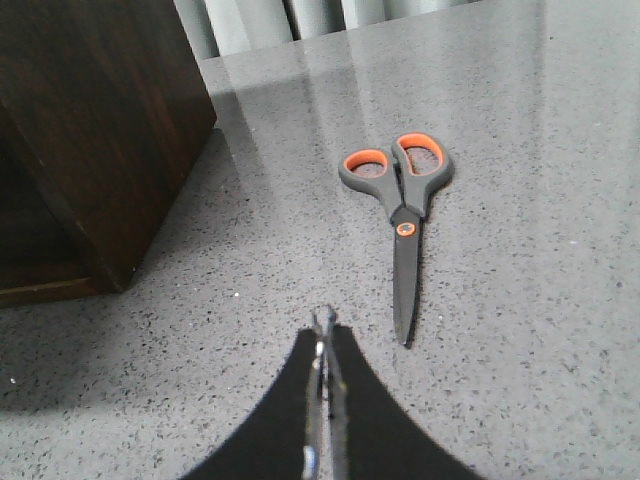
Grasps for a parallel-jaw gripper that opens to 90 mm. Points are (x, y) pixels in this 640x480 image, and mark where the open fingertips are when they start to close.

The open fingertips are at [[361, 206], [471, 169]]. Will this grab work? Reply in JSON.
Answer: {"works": true}

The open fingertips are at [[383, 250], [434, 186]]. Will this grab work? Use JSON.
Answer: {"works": false, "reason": "finger_hits_object"}

